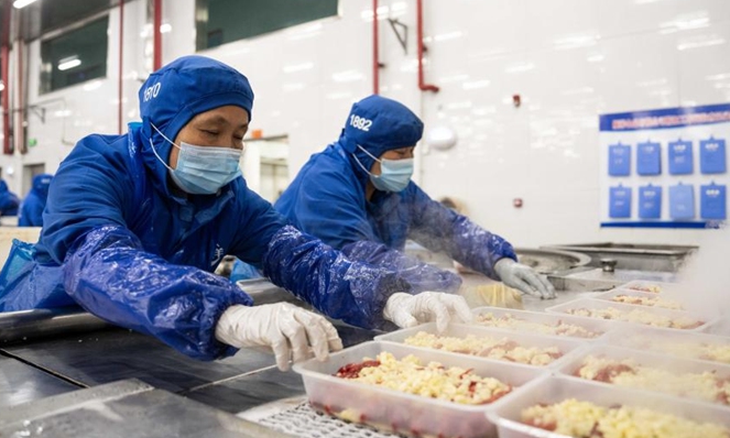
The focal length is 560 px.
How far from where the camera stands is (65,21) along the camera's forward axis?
337 inches

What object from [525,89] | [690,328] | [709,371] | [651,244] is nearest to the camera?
[709,371]

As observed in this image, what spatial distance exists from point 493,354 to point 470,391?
0.24 meters

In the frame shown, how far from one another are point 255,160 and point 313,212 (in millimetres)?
4826

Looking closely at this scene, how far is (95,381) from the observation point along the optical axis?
3.74 ft

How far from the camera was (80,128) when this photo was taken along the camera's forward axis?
8549 millimetres

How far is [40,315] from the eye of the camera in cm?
146

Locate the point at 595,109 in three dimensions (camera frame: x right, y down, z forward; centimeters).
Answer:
(174, -83, 424)

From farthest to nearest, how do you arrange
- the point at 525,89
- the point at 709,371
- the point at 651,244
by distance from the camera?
the point at 525,89 → the point at 651,244 → the point at 709,371

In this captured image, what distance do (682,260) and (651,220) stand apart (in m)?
1.36

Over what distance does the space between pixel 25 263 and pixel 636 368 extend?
177 cm

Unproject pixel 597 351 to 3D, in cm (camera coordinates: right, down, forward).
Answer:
(46, 26, 111)

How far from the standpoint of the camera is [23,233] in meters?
3.51

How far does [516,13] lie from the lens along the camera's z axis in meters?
4.62

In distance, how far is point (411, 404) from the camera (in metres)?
0.83

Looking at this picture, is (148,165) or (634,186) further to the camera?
(634,186)

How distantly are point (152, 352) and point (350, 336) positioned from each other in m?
0.52

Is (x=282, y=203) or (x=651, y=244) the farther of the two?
(x=651, y=244)

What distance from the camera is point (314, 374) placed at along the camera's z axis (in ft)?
3.03

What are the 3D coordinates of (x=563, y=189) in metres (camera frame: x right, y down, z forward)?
(1.56, -0.23, 4.41)

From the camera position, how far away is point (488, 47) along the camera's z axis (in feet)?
15.7

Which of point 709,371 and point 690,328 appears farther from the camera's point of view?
point 690,328

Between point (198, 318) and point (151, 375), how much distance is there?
8.2 inches
